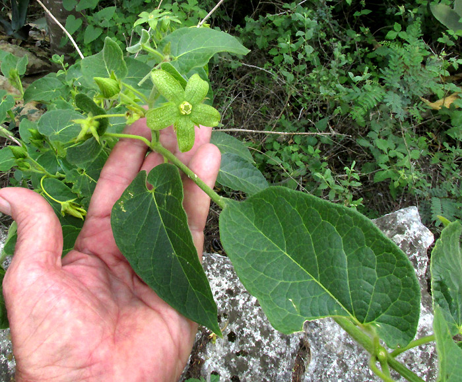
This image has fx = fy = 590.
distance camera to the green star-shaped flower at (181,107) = 13 inches
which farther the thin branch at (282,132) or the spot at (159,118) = the thin branch at (282,132)
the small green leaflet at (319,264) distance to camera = 13 inches
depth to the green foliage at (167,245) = 15 inches
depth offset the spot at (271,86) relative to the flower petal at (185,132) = 15 inches
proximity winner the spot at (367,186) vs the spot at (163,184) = the spot at (163,184)
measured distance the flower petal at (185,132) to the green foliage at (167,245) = 3 inches
